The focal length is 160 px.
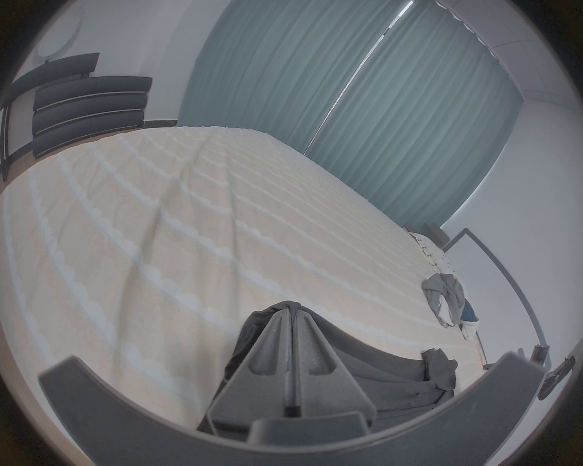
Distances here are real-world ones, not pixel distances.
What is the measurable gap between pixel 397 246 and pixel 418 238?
79.1 cm

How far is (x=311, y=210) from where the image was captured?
17.39 inches

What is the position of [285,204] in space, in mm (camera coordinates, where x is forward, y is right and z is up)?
(390, -12, 72)

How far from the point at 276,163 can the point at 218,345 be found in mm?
618

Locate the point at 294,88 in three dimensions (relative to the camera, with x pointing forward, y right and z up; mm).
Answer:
(1122, 31, 1322)

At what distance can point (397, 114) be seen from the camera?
3.343 feet

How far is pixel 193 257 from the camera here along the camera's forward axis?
0.576ft

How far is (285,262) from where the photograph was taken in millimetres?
254

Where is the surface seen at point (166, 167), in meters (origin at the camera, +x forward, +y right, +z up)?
(0.257, -0.254, 0.135)

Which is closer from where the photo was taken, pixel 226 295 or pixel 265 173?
pixel 226 295

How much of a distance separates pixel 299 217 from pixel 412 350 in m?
0.413

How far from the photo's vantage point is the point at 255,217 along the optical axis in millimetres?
293

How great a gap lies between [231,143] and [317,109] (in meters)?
1.123

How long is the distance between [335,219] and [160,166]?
478mm

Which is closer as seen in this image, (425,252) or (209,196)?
(209,196)

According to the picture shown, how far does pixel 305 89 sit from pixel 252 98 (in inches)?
20.64

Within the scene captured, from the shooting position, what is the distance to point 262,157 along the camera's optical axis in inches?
22.55

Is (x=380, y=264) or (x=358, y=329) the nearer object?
(x=358, y=329)

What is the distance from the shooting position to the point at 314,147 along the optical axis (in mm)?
1372

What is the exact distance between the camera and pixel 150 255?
14.4cm

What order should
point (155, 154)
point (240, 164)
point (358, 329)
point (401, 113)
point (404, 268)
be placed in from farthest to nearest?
point (401, 113) > point (404, 268) > point (240, 164) > point (155, 154) > point (358, 329)

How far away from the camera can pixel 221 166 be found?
1.197 ft

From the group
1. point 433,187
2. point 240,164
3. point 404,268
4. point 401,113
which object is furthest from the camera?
point 433,187
